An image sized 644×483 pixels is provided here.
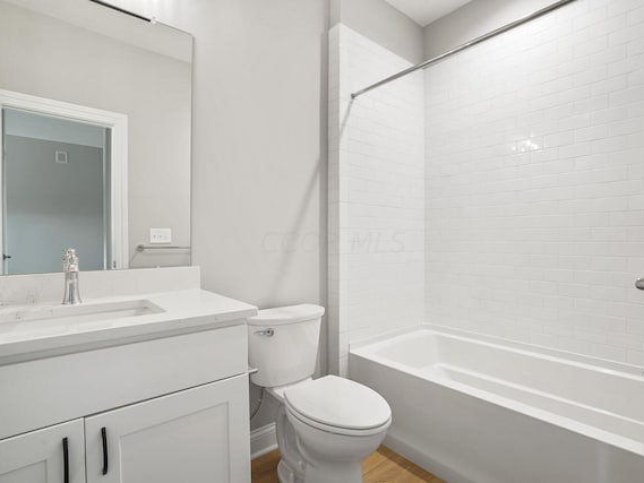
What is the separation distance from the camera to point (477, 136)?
2474 mm

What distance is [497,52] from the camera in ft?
7.80

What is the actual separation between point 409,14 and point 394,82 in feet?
1.94

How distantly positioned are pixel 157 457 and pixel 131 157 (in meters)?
1.17

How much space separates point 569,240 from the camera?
6.71 ft

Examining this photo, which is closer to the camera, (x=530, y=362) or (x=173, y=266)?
(x=173, y=266)

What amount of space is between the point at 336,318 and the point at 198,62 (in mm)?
1572

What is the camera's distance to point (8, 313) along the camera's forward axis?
118 centimetres

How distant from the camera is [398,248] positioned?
2.58 m

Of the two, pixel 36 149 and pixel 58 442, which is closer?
pixel 58 442

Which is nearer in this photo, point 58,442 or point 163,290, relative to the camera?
point 58,442

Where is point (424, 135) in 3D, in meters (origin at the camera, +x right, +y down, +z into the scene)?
(0.81, -0.83, 2.79)

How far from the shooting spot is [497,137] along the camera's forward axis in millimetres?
2369

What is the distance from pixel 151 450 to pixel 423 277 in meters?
2.16

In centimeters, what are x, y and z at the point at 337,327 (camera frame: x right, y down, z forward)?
(10, 53, 221)

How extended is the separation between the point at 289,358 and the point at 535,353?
4.94 ft

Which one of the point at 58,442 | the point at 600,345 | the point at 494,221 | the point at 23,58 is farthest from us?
the point at 494,221

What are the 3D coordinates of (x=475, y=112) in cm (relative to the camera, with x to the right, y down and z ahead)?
(107, -90, 248)

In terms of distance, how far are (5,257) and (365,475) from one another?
70.6 inches

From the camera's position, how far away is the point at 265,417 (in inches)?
78.2

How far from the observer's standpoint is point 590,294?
197 centimetres

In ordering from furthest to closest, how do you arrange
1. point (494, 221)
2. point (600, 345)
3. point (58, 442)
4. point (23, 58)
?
1. point (494, 221)
2. point (600, 345)
3. point (23, 58)
4. point (58, 442)

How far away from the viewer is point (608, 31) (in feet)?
6.23
